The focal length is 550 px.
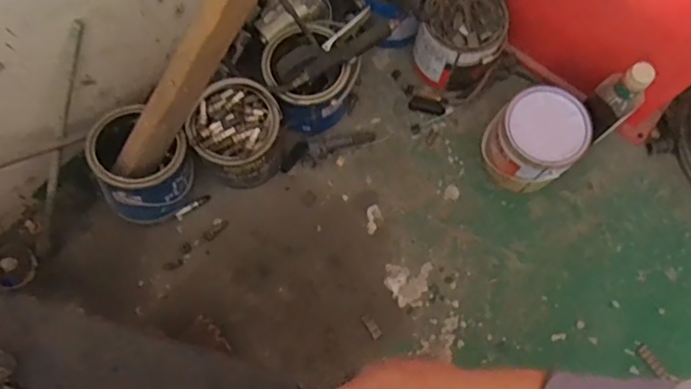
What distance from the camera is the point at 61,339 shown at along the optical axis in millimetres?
700

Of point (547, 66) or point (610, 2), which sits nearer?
point (610, 2)

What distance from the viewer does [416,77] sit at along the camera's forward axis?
114.5 centimetres

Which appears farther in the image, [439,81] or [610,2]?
[439,81]

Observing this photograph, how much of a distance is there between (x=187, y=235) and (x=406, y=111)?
504 mm

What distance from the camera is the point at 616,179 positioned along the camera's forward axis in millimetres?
1107

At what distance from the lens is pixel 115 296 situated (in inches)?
42.64

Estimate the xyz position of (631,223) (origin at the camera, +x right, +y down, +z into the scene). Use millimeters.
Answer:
(562, 58, 1084)

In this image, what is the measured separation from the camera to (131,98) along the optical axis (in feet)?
3.41

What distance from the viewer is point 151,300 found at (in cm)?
102.5

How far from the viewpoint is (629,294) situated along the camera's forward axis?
104.4 centimetres

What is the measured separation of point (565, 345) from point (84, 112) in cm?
96.1

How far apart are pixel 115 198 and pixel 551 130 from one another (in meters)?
0.77

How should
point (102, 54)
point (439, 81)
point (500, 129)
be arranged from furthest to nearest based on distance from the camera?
point (439, 81) → point (500, 129) → point (102, 54)

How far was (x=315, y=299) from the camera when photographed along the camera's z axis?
102.9cm

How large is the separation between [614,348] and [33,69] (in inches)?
42.48

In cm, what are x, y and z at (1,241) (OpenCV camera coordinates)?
(-64.9, 8.8, 104.1)

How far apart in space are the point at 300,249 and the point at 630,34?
0.69 m

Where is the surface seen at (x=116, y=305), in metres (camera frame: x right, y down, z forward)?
(-0.448, 0.218, 1.083)

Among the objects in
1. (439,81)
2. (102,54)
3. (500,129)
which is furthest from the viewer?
(439,81)

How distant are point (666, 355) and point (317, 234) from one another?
67.6 cm

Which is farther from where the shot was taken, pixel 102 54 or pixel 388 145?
pixel 388 145

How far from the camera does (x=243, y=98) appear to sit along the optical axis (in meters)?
0.96
